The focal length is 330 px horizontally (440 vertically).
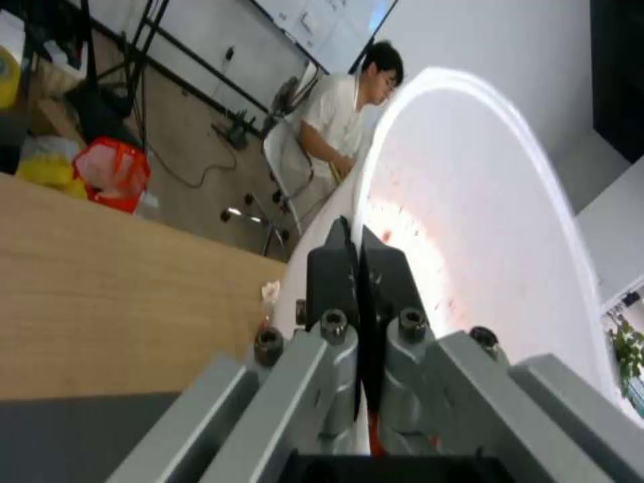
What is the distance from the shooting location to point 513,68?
3562mm

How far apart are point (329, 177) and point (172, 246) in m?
1.33

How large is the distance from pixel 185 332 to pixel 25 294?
0.21 metres

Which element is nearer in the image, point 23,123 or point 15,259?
point 15,259

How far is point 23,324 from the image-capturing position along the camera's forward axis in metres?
0.39

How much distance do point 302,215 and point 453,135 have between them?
1784 mm

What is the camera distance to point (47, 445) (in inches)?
13.87

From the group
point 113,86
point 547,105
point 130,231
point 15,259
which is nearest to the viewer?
point 15,259

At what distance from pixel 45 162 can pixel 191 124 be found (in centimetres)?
152.4

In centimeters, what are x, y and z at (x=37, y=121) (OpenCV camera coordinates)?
(-113.5, -35.5, 129.1)

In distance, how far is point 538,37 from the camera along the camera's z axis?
11.217 ft

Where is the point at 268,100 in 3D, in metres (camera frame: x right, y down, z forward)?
(-0.504, -0.981, 3.070)

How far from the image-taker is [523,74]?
364.9cm

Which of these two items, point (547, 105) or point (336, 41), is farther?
point (547, 105)

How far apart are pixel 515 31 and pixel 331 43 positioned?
6.412ft

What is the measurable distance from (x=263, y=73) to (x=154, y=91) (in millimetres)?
918

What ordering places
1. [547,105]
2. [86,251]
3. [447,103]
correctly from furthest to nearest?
1. [547,105]
2. [86,251]
3. [447,103]

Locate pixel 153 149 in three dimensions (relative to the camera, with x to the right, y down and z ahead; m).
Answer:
(-1.062, -0.430, 2.052)

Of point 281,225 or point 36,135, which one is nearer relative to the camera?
point 36,135

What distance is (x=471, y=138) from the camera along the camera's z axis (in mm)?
209

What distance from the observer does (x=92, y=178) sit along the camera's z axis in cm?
124.0

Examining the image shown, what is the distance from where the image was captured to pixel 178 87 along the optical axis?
8.714ft

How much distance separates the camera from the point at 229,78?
9.182 feet
